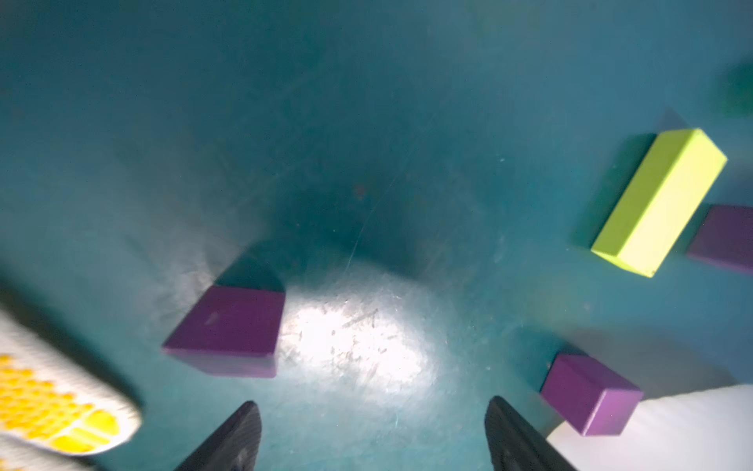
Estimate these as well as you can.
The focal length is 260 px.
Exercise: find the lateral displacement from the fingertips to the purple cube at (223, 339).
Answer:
It comes to 0.048 m to the left.
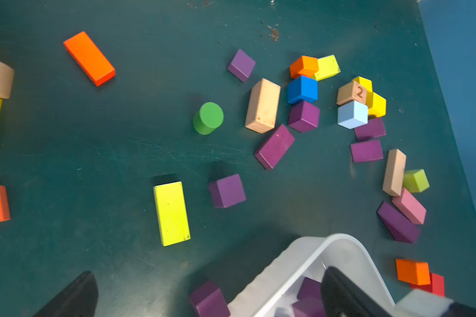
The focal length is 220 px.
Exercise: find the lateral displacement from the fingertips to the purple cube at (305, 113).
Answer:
It comes to 0.133 m to the right.
